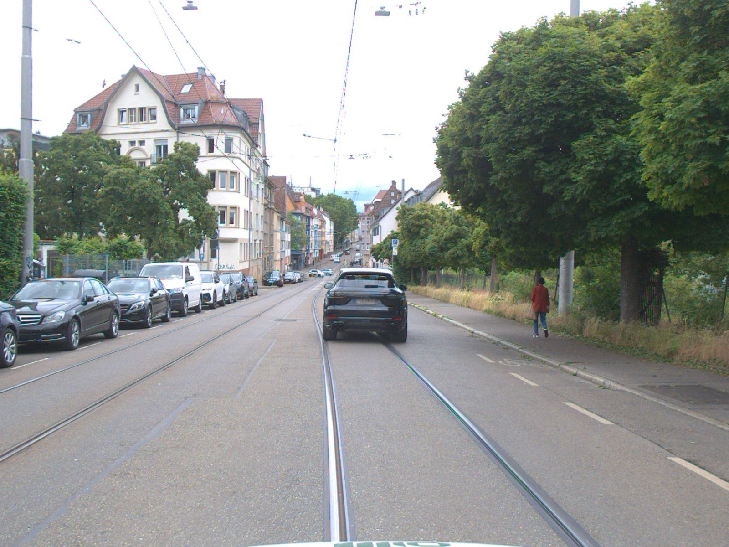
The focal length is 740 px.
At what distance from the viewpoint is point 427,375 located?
1164 centimetres

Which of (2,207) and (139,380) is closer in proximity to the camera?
(139,380)

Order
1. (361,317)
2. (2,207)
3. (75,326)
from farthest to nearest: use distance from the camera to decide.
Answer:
(2,207) > (361,317) > (75,326)

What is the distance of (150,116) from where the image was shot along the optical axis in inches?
2901

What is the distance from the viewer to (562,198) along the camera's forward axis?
49.3ft

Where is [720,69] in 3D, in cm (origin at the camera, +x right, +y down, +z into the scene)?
(439, -239, 912)

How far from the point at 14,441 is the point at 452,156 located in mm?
12920

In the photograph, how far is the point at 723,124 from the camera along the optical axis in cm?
890

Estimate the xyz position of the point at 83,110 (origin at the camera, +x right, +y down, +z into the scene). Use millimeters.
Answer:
(-30229, -16711, 78637)

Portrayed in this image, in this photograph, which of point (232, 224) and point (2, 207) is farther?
point (232, 224)

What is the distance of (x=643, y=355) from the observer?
599 inches

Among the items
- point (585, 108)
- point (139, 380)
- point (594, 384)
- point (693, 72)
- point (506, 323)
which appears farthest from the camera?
point (506, 323)

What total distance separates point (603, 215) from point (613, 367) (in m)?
4.12

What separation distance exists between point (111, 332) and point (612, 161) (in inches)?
459

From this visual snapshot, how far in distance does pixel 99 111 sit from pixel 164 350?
229 ft

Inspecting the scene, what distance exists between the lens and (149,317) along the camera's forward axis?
21.1m

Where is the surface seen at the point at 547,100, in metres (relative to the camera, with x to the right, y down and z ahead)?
(3.47, -3.13, 13.99)

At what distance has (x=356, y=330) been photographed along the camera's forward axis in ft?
53.3

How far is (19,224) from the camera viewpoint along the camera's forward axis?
69.3ft

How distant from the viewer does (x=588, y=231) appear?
16127mm

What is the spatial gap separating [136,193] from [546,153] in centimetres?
3172

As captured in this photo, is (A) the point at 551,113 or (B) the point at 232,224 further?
(B) the point at 232,224

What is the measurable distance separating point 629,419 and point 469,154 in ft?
28.4
